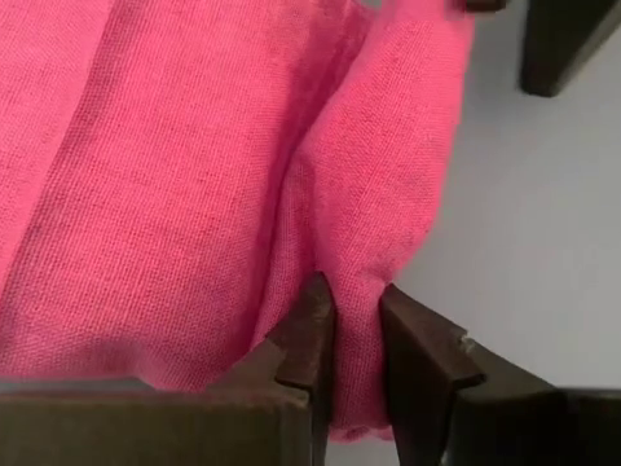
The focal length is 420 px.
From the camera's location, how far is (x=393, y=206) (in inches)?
3.72

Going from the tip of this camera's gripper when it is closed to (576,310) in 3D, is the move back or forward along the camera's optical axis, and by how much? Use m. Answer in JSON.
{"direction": "forward", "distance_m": 0.030}

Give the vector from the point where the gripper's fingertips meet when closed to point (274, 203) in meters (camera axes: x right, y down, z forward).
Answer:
(-0.020, -0.028, 0.005)

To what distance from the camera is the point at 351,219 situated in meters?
0.093

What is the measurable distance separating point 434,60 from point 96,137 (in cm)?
8.4

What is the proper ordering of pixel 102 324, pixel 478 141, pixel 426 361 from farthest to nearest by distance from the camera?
pixel 478 141 > pixel 102 324 > pixel 426 361

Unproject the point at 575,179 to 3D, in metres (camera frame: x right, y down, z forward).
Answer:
(0.094, -0.019, 0.147)

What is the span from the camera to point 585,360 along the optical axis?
0.449ft

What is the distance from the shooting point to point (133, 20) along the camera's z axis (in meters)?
0.110

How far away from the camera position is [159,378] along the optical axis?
0.339 ft

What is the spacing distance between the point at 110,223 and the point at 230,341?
0.040 m

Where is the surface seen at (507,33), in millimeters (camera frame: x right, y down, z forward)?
(70, -71, 148)

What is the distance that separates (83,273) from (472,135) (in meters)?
0.120

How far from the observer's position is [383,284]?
0.310 ft

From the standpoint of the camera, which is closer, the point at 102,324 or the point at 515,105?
the point at 102,324

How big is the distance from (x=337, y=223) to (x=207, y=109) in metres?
0.049

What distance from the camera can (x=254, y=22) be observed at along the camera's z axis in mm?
121

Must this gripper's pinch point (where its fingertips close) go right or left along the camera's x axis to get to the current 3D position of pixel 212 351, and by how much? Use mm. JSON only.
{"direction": "left", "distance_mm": 35}

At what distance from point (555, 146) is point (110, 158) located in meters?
0.143

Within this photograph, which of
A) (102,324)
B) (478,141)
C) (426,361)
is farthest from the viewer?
(478,141)

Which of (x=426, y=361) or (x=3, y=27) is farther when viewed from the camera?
(x=3, y=27)

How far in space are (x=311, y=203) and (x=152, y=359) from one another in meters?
0.054

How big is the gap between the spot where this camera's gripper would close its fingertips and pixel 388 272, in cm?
2.0

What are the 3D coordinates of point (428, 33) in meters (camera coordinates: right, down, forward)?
(0.029, -0.049, 0.103)

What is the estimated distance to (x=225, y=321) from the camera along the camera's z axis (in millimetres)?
104

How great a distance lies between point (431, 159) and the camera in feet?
0.322

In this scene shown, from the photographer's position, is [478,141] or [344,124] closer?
[344,124]
